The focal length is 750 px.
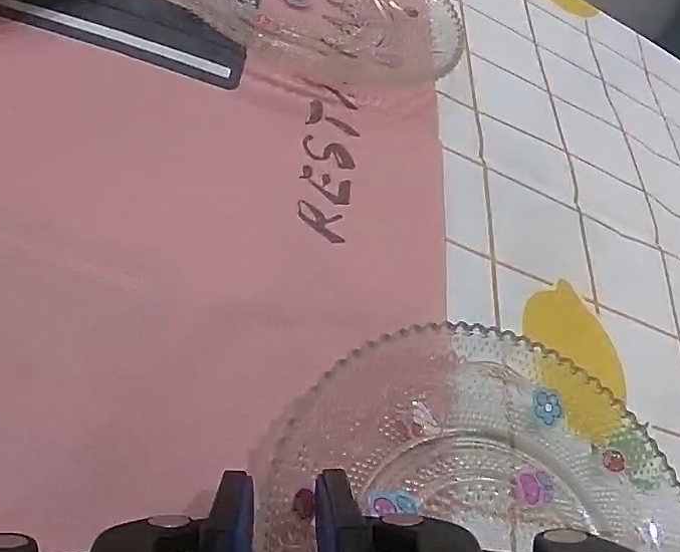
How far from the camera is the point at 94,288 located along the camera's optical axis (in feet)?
0.603

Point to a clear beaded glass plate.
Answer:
[501,445]

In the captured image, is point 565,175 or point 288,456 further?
point 565,175

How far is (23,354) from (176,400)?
0.127 feet

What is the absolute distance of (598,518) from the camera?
0.209 metres

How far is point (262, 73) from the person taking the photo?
264 millimetres

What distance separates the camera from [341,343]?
209 millimetres

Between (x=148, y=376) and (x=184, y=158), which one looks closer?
(x=148, y=376)

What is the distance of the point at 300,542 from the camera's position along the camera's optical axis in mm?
155

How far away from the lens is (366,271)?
230 mm

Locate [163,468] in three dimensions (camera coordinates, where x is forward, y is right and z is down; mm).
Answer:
(165, -40, 44)

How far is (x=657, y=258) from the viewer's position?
0.317 meters

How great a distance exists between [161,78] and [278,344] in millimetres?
103

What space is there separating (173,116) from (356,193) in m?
0.065

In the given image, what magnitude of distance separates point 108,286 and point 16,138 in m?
0.056

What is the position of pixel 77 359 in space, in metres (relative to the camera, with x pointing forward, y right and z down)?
(0.171, -0.062, 0.020)

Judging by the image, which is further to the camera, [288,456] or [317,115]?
[317,115]

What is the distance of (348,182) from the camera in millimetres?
250
